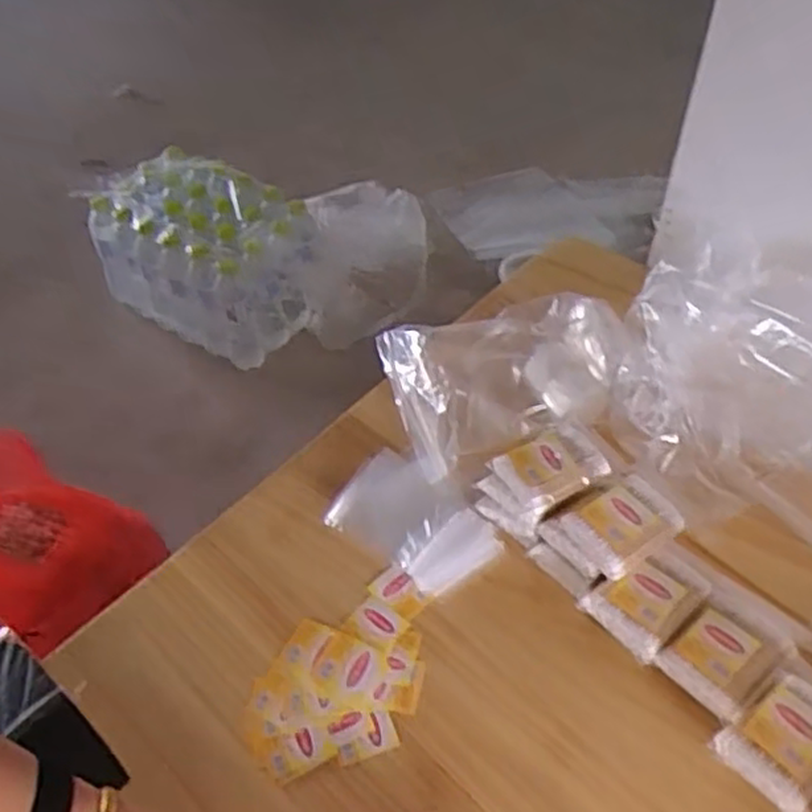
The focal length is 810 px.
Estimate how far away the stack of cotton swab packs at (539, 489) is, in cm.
63.9
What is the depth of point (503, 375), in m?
0.705
